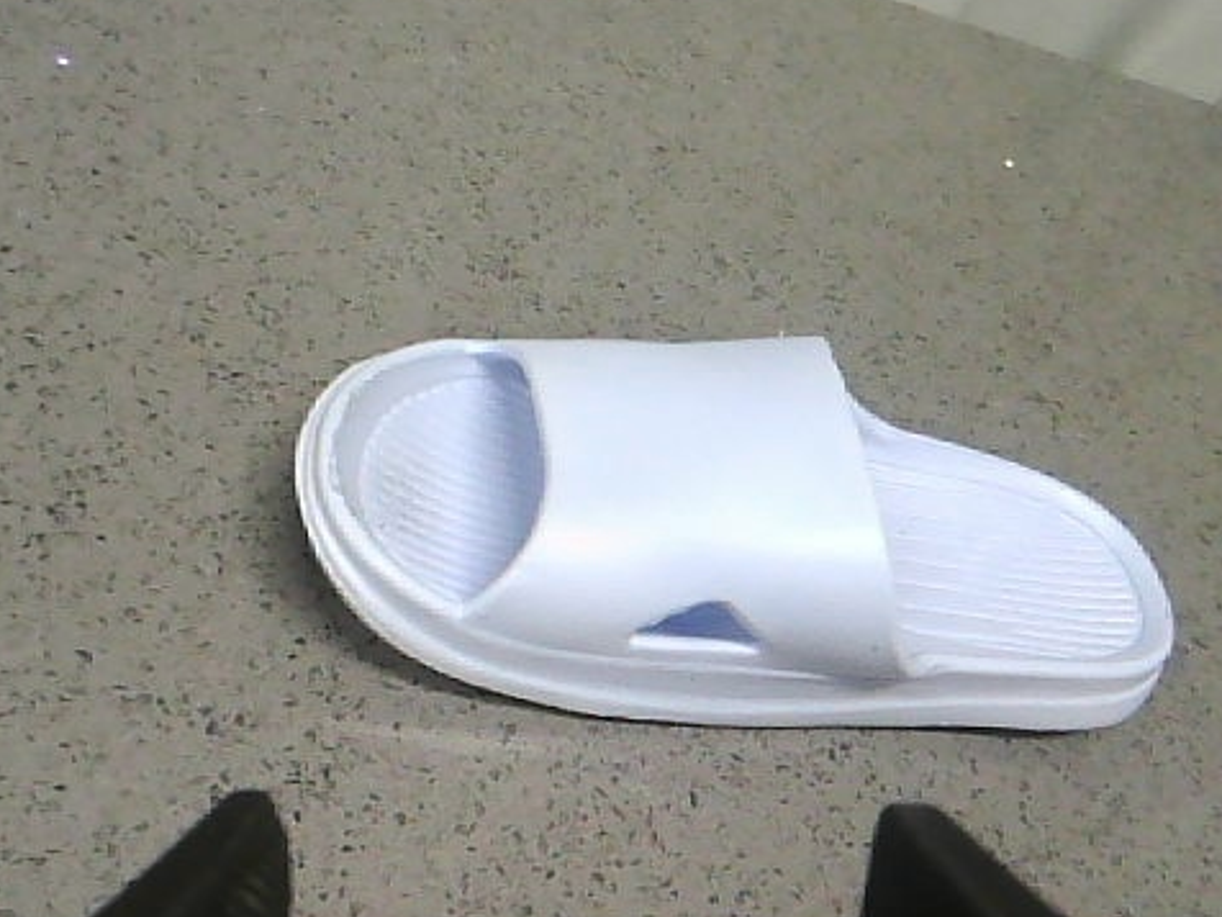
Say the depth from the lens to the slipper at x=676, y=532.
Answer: 27.2 cm.
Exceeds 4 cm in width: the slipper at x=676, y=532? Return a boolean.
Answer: True
